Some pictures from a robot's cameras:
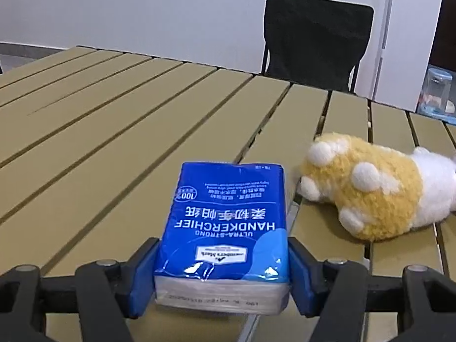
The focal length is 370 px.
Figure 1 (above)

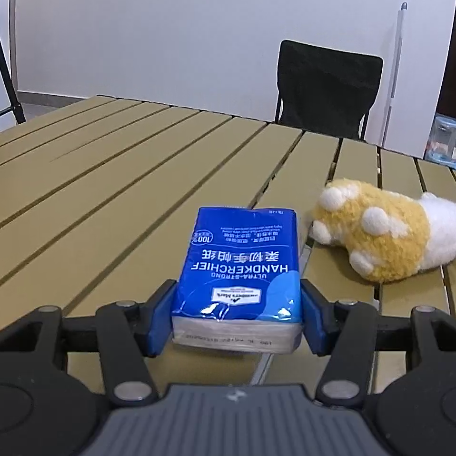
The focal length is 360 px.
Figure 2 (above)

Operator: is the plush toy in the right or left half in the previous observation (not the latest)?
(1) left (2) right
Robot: 2
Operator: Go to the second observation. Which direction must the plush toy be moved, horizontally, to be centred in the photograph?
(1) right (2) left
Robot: 2
